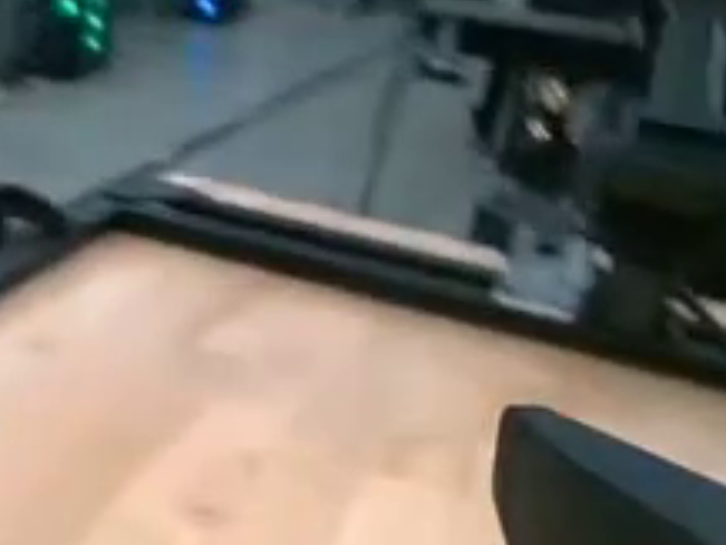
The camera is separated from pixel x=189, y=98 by 499.5 centimetres.
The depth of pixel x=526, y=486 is 10.7 centimetres.
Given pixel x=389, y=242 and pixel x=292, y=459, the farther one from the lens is pixel x=389, y=242.
